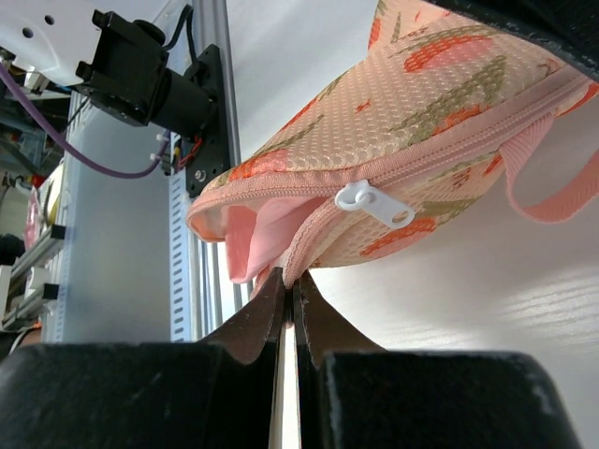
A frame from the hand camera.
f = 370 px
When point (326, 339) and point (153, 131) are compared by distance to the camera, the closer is point (326, 339).
